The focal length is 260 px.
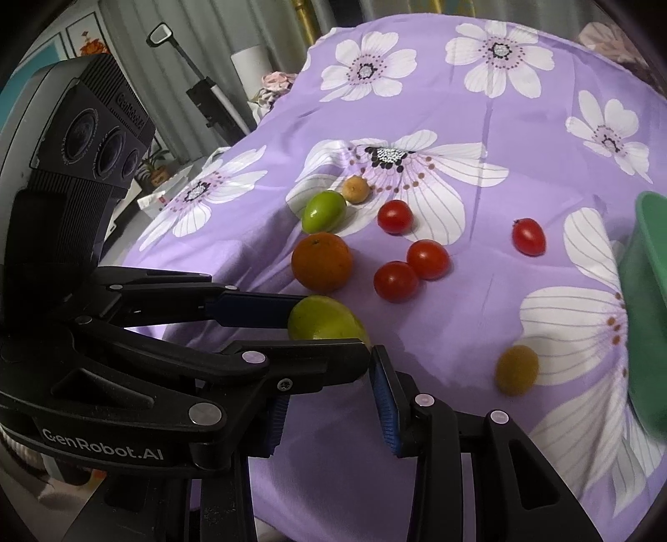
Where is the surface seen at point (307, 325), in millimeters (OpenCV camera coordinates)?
(-11, 18, 115)

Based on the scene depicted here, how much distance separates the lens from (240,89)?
3.506 feet

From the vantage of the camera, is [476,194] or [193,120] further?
[193,120]

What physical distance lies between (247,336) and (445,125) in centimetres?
38.7

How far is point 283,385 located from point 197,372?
2.6 centimetres

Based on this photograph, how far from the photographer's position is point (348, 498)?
0.322ft

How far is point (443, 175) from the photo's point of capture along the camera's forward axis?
8.25 inches

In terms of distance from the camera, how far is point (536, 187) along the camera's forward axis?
0.164 metres

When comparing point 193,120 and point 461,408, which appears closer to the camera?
point 461,408

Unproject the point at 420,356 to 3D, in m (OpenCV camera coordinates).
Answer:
(0.051, 0.041, 0.141)

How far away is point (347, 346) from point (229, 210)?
272 millimetres

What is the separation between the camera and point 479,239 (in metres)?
0.181

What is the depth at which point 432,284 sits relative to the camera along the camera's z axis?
0.168 metres

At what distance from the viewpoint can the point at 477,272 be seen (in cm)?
16.4

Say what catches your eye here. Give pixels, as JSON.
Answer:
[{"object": "green bowl", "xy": [650, 316]}]

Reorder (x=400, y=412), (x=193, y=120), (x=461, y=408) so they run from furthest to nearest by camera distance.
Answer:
(x=193, y=120) > (x=461, y=408) > (x=400, y=412)

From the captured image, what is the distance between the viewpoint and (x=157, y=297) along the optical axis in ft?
0.327

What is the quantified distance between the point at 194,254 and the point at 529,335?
293 millimetres
